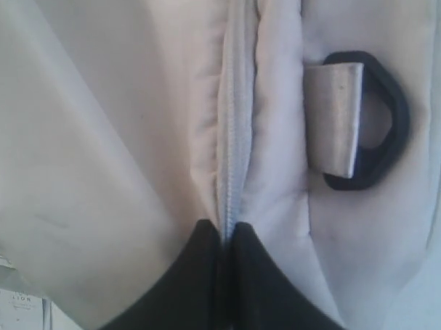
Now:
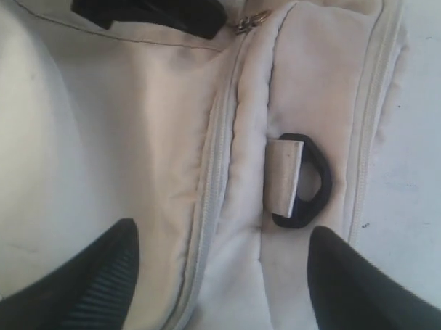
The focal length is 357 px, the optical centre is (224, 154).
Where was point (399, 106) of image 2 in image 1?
out of view
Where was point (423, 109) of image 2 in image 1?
out of view
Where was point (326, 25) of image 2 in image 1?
out of view
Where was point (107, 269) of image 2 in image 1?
on the gripper
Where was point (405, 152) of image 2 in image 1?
out of view
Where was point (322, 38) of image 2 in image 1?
out of view
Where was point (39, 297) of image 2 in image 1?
on the gripper
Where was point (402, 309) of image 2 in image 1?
on the gripper
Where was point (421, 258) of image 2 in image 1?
out of view
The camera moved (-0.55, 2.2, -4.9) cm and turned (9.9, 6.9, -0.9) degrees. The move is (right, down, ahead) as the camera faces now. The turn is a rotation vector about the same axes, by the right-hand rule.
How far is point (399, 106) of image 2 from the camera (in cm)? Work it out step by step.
In image 1: out of view, so can't triangulate
Depth ≈ 32.9 cm
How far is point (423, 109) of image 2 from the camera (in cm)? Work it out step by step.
In image 1: out of view, so can't triangulate
Depth ≈ 32.6 cm
